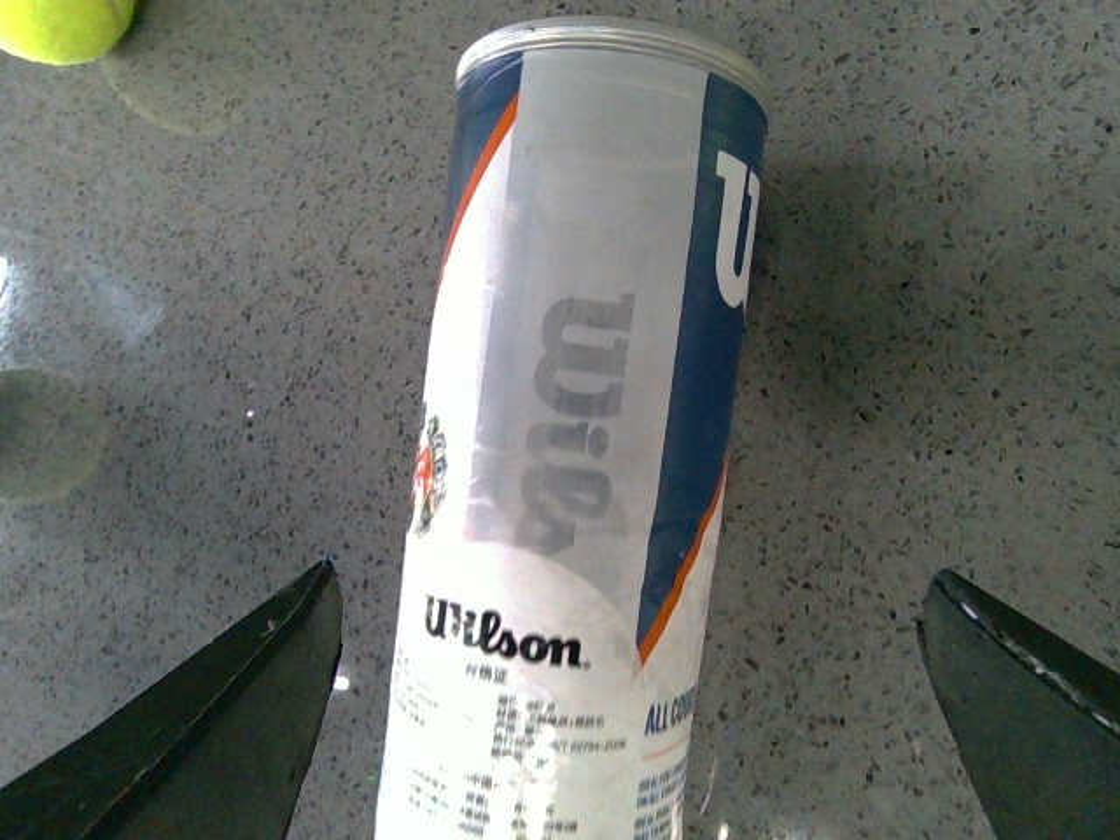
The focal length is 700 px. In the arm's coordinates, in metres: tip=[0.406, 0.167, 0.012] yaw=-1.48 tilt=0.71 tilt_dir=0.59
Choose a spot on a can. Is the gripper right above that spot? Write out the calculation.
Can: pixel (588, 315)
Going straight down, the gripper lands at: (660, 566)
Offset right in the picture ≈ -0.010 m
Offset up in the picture ≈ 0.044 m
Picture right, in the arm's axes = (cos(yaw), sin(yaw)) = (cos(-1.48), sin(-1.48)) = (0.091, -0.996)
Picture up, in the arm's axes = (-sin(yaw), cos(yaw)) = (0.996, 0.091)
Move = offset right × picture right + offset up × picture up = -0.010 × (0.091, -0.996) + 0.044 × (0.996, 0.091) = (0.043, 0.014) m
New position = tip + move = (0.406, 0.167) + (0.043, 0.014) = (0.449, 0.181) m
Length of the move = √(0.043² + 0.014²) = 0.045 m
Lined up (within 0.02 m)? 0.045 ≥ 0.02, so no
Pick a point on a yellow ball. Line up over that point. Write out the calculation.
Yellow ball: pixel (41, 30)
Going straight down, the gripper lands at: (660, 566)
Offset right in the picture ≈ -0.237 m
Offset up in the picture ≈ 0.177 m
Picture right, in the arm's axes = (cos(yaw), sin(yaw)) = (cos(-1.48), sin(-1.48)) = (0.091, -0.996)
Picture up, in the arm's axes = (-sin(yaw), cos(yaw)) = (0.996, 0.091)
Move = offset right × picture right + offset up × picture up = -0.237 × (0.091, -0.996) + 0.177 × (0.996, 0.091) = (0.155, 0.252) m
New position = tip + move = (0.406, 0.167) + (0.155, 0.252) = (0.561, 0.419) m
Length of the move = √(0.155² + 0.252²) = 0.296 m
Lined up before the move (within 0.02 m)? 0.296 ≥ 0.02, so no
